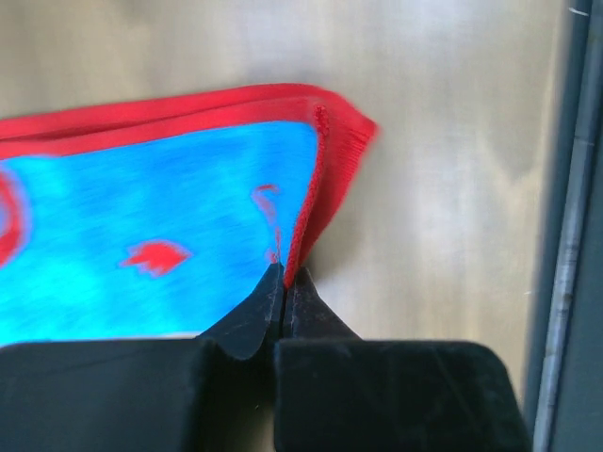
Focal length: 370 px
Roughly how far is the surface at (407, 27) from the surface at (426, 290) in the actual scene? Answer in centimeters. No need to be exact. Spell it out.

thirteen centimetres

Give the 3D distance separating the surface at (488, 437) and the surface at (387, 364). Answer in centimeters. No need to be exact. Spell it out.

one centimetre

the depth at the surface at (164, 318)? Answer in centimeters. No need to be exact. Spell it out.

twenty-one centimetres

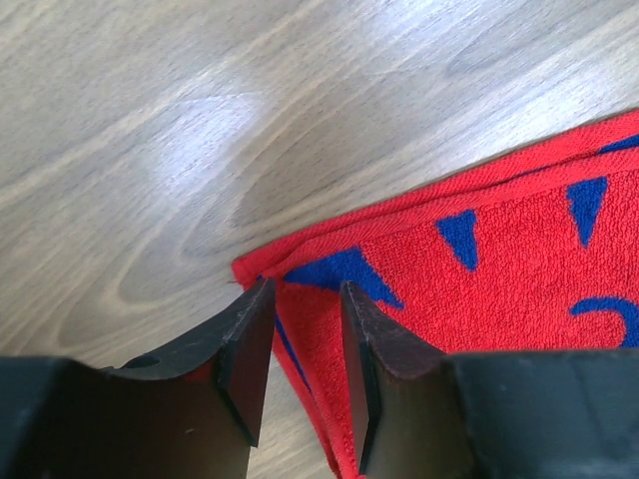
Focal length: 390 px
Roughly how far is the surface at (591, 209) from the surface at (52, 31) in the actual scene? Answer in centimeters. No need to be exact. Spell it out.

twenty centimetres

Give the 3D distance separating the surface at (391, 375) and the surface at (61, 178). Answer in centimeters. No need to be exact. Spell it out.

fourteen centimetres

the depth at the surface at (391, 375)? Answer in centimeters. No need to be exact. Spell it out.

six centimetres

